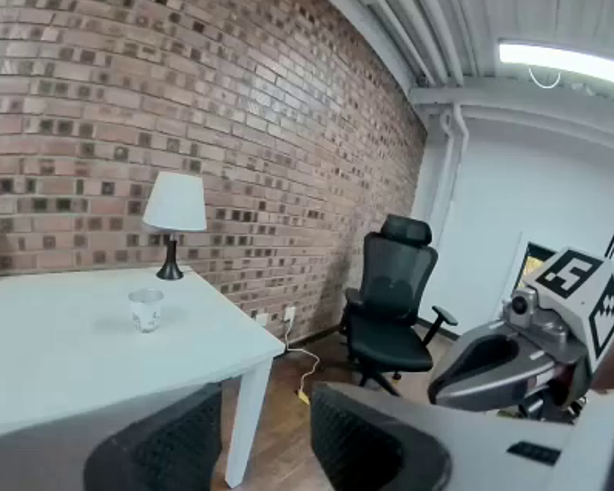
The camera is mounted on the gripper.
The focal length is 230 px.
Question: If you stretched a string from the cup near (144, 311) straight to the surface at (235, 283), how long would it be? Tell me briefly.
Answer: The distance separating the cup near (144, 311) and the surface at (235, 283) is roughly 0.72 metres.

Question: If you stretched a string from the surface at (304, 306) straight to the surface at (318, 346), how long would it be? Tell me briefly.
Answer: The distance separating the surface at (304, 306) and the surface at (318, 346) is roughly 0.49 metres.

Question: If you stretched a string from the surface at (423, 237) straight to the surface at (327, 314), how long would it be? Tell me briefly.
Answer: The distance separating the surface at (423, 237) and the surface at (327, 314) is roughly 0.98 metres.

